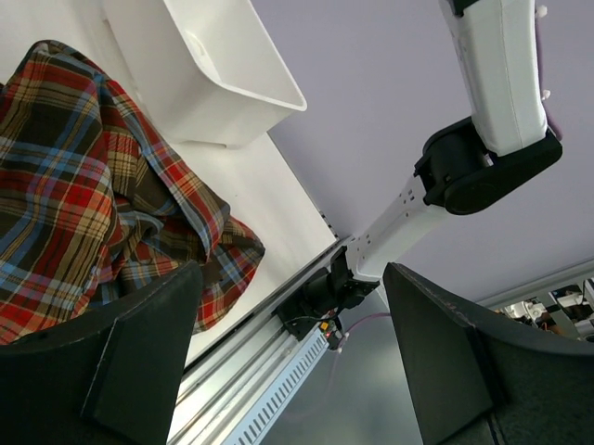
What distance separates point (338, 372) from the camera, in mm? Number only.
658
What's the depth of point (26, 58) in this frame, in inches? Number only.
14.0
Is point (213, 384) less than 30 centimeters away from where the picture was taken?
No
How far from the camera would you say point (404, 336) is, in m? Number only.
0.127
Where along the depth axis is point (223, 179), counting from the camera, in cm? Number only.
68.7
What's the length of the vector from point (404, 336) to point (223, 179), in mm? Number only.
602
